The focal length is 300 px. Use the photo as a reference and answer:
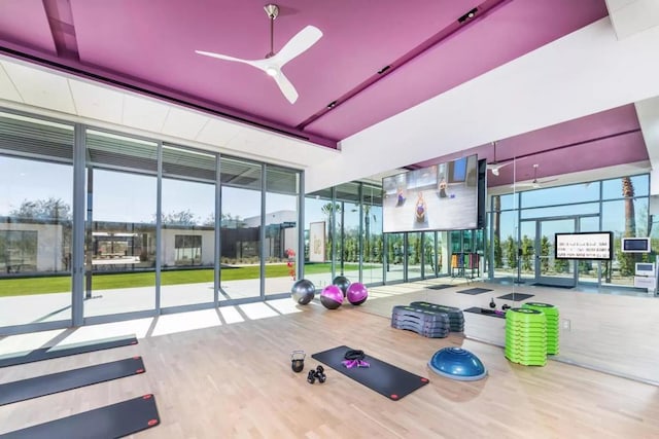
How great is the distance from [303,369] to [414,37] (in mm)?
3975

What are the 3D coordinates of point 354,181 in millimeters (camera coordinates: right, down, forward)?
(592, -893, 7105)

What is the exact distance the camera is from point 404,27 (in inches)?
129

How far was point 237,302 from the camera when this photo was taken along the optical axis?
692 centimetres

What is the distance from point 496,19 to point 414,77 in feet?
4.21

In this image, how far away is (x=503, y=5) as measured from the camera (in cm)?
295

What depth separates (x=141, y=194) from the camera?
19.5ft

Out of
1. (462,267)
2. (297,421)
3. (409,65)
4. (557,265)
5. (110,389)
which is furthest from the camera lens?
(462,267)

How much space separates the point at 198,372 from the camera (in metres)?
3.42

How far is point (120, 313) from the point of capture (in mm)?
5578

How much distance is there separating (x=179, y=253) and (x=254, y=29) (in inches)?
187

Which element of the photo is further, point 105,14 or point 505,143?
point 505,143

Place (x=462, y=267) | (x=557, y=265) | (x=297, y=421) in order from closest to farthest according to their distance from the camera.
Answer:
(x=297, y=421) → (x=557, y=265) → (x=462, y=267)

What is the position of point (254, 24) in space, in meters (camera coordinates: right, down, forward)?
(-0.80, -2.09, 3.24)

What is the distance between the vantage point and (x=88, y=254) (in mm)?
5367

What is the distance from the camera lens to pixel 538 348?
3551 mm

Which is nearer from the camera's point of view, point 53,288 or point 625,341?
point 625,341

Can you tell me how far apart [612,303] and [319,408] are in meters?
5.06

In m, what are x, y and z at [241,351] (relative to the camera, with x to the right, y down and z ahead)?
(-1.18, 1.77, 4.07)

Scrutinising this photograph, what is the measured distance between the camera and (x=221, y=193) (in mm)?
6812

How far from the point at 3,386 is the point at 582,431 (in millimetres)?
5334

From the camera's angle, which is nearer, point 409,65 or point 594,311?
point 409,65

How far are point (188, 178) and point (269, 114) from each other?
2.32 m
